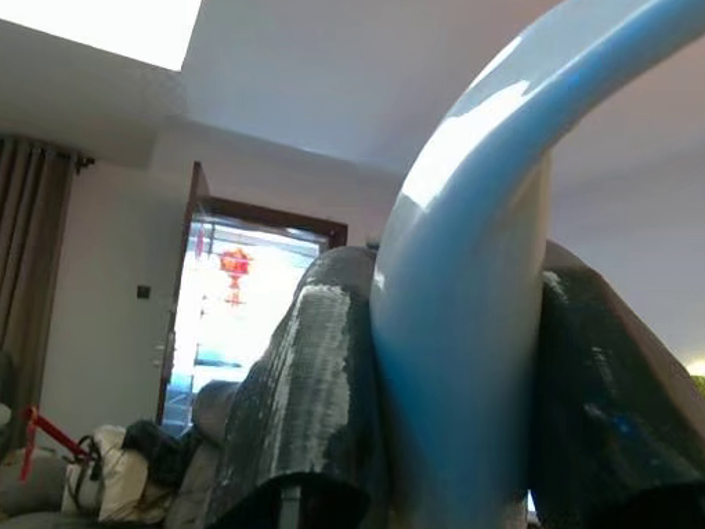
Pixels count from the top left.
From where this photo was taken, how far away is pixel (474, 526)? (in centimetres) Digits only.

7.2

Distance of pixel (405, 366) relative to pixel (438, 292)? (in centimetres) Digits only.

1.0

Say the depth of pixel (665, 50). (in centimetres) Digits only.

6.9

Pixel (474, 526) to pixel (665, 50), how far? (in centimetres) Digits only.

6.5

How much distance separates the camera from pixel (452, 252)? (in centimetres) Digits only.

6.1

